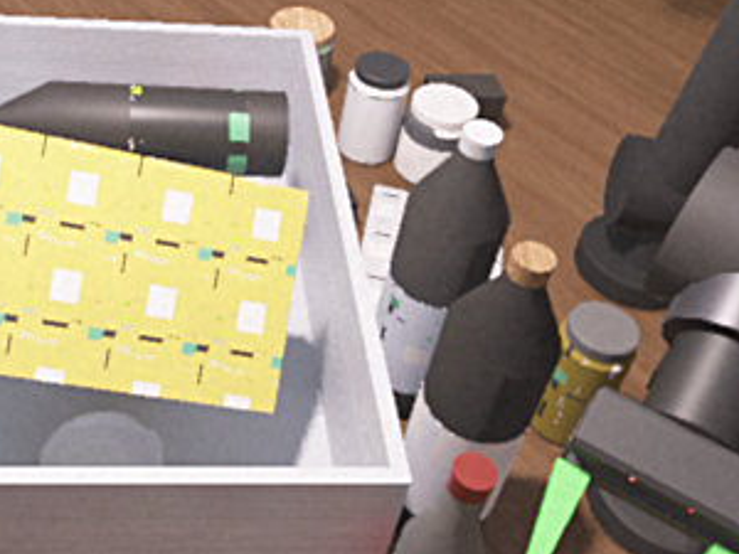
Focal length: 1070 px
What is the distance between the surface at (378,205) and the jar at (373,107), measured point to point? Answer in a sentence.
It's about 116 mm.
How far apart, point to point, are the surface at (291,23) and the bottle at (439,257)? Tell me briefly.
Straight line: 551 mm.
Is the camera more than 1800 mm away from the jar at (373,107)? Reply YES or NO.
NO
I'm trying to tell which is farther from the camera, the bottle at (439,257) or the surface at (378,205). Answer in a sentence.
The surface at (378,205), it's more distant.
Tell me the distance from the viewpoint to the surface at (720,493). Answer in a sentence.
The camera is 623 mm from the surface at (720,493).
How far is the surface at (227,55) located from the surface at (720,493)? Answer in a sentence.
I'd say 753 mm.
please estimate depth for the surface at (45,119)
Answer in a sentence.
It's roughly 981 mm from the lens.
